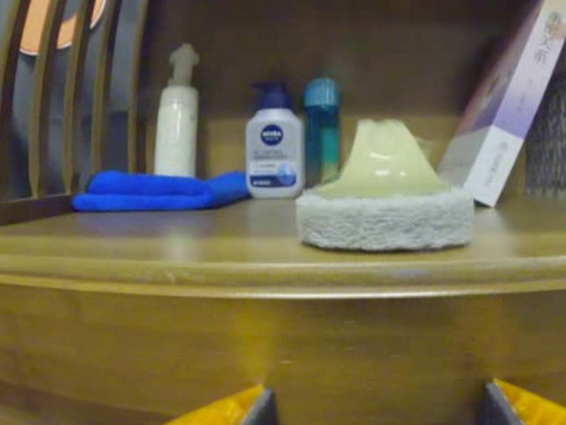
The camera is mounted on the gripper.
- From the camera, how far is the drawer near (367, 364) in inches? No need to be exact. Tell me briefly.
- The depth is 5 inches.
- What's the range from the camera to the spot at (52, 44) in inches? No need to be exact. Tell me briefly.
- Estimated at 13 inches.
- What depth would a depth sensor at the camera report for the spot at (433, 194) in inches? No need to be exact. Tell me briefly.
- About 6 inches.
- Distance from camera to the spot at (277, 159) minus distance to the spot at (520, 107): what is it in inches? No need to be exact. Tell me briefly.
- Estimated 7 inches.
